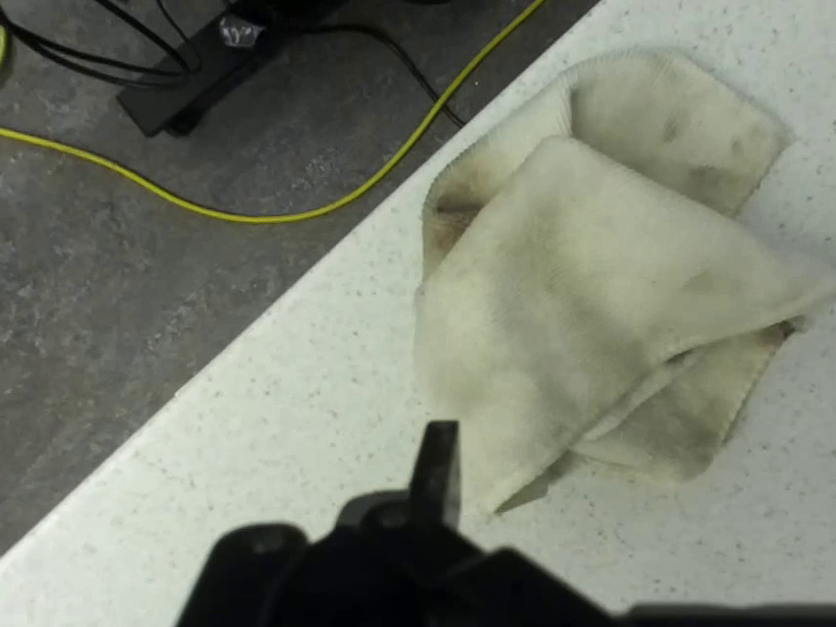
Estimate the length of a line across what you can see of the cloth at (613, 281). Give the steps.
Real span ≈ 16.7 cm
Edges: (542, 92), (687, 475)
Span in the image = √((687 - 542)² + (475 - 92)²) = 410 px
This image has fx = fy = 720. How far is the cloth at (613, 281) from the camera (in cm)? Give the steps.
Depth = focal length × real span / span in the image = 720 × 16.7 / 410 = 29.3 cm
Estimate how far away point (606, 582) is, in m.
0.322
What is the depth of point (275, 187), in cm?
113.0
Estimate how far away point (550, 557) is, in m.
0.318
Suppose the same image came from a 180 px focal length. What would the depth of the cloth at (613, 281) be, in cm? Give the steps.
Depth = focal length × real span / span in the image = 180 × 16.7 / 410 = 7.3 cm
